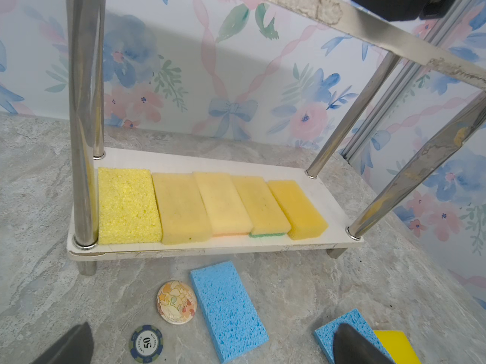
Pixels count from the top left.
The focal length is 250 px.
1. If this image were mirrored left-to-right, would the light blue sponge seen at (x=236, y=328) then be to the right or left of the poker chip seen at (x=146, y=339)?
a: left
b: right
a: left
2. Suppose a half-photo thumbnail must exclude the poker chip seen at (x=146, y=339). Which half, left or right, should it show?
a: right
b: left
a: right
3. Does nudging the light blue sponge seen at (x=236, y=328) on its left side, as the camera sees it, move it closer or farther, relative to the bright yellow sponge seen at (x=129, y=219)?
a: closer
b: farther
b: farther
4. After mirroring the image left-to-right, which would appear higher, the poker chip seen at (x=146, y=339) or the bright yellow sponge seen at (x=129, y=219)?
a: the bright yellow sponge
b: the poker chip
a: the bright yellow sponge
5. If you convert top-origin pixel y to y-up coordinates using y' = height - y, which has the larger y', the light blue sponge seen at (x=236, y=328) or the bright yellow sponge seen at (x=129, y=219)?
a: the bright yellow sponge
b: the light blue sponge
a: the bright yellow sponge
6. Would cropping away the right half of the photo leave the bright yellow sponge seen at (x=129, y=219) in it?
a: yes
b: no
a: yes
